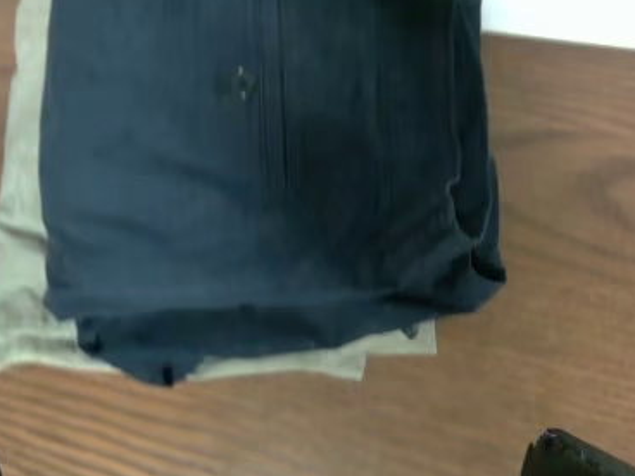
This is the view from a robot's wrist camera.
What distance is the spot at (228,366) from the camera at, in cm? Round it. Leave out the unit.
32
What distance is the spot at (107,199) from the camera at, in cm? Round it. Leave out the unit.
29
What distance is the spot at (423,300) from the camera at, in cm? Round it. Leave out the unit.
29
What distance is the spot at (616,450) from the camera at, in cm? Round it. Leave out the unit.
32
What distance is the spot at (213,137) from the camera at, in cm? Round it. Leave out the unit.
30
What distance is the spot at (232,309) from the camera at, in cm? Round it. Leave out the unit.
29
